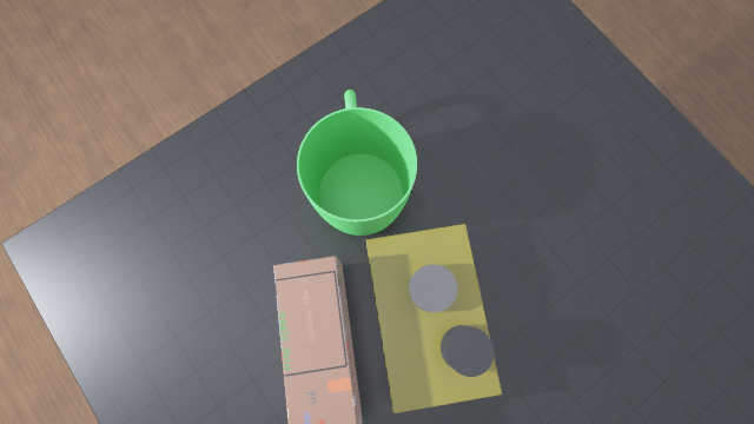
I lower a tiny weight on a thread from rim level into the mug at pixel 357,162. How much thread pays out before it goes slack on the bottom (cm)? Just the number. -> 9.0
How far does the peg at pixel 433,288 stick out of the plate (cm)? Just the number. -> 1.5
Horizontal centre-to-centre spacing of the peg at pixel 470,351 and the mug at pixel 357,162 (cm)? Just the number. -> 17.2
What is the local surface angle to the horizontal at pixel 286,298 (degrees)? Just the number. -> 0
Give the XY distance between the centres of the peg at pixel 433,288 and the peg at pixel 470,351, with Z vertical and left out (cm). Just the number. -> 5.6
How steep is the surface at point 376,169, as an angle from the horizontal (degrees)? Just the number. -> 0
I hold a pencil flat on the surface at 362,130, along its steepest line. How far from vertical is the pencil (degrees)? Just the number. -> 2
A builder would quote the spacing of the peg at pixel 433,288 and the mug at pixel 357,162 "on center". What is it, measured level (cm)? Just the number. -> 11.6
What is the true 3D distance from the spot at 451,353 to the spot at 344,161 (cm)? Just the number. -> 21.3
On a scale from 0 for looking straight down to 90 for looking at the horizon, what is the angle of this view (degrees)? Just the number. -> 13
